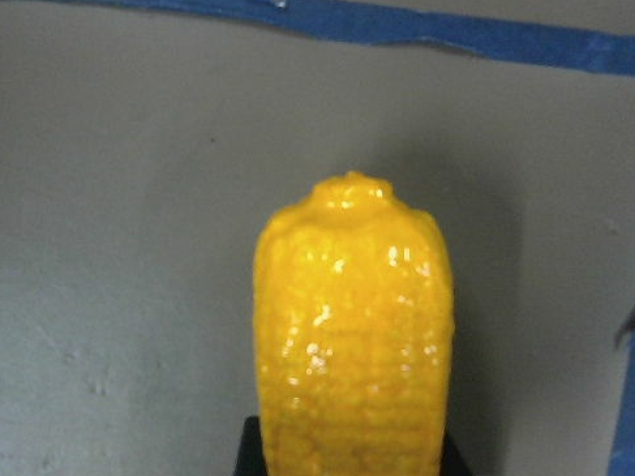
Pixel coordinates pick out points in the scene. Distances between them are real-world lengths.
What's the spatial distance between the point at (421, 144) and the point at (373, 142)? approximately 1.2 cm
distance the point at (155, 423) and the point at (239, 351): approximately 3.0 cm
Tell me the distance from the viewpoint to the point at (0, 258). approximately 15.4 cm
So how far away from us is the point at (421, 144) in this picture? approximately 15.2 cm
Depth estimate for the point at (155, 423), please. approximately 16.1 cm
